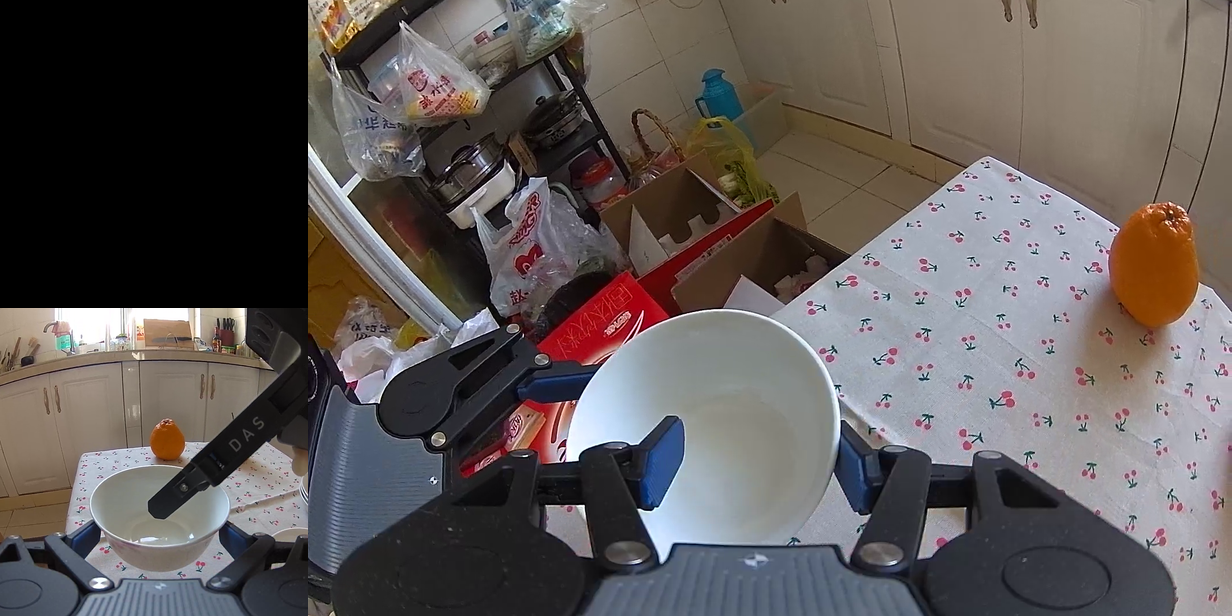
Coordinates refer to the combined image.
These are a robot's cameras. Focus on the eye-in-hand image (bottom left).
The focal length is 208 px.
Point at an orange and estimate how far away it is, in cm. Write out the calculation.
Location: (167, 442)
Edges: (155, 425), (178, 458)
Size in pixels = √((178 − 155)² + (458 − 425)²) = 40 px
Physical size ≈ 8.9 cm
Distance from the camera = focal length × physical size / size in pixels = 208 × 8.9 / 40 = 46.3 cm
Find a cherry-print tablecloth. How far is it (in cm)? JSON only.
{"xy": [260, 481], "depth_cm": 40.9}
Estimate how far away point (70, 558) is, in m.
0.072
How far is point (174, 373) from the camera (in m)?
0.991
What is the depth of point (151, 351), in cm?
87.0
